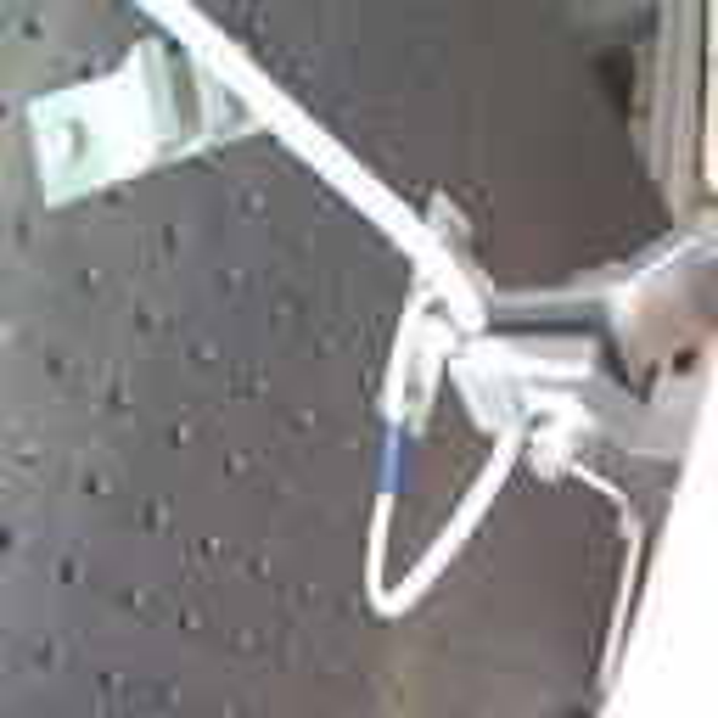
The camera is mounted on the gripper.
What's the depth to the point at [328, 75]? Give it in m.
Around 0.26 m.
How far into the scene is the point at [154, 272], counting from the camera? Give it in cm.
22 cm, roughly.
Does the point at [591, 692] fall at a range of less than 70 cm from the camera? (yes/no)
Yes.
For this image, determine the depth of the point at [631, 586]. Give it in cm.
Maybe 45 cm.
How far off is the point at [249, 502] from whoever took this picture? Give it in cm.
The point at [249, 502] sits about 24 cm away.
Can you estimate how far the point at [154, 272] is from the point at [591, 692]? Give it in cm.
approx 39 cm
